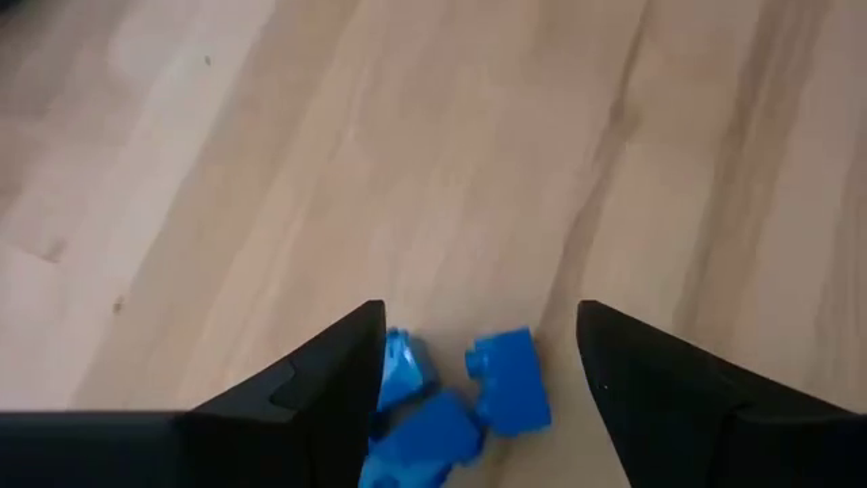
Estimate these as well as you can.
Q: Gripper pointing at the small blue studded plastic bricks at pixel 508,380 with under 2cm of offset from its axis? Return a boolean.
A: false
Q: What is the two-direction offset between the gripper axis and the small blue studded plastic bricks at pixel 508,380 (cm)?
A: 1.4cm right, 3.9cm down
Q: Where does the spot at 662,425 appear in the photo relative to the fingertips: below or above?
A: below
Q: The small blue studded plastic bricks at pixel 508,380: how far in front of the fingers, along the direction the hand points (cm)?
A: 3.0cm
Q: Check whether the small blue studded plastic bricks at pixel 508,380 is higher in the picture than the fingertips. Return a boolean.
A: false
